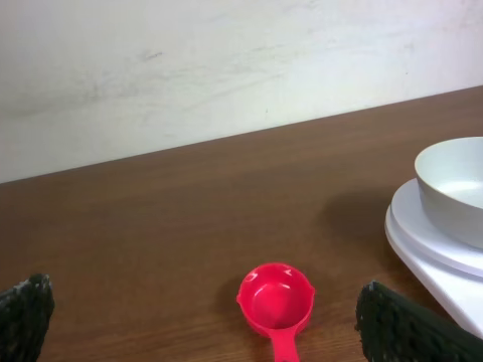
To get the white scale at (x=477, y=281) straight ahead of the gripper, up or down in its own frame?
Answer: Go down.
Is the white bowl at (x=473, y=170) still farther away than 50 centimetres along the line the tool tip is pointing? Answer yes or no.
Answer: no
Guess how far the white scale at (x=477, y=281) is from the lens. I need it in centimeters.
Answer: Somewhere near 24.0 centimetres.
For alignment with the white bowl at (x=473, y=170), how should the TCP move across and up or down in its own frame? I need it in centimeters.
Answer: The gripper should go 24.9 centimetres right and 5.3 centimetres down.
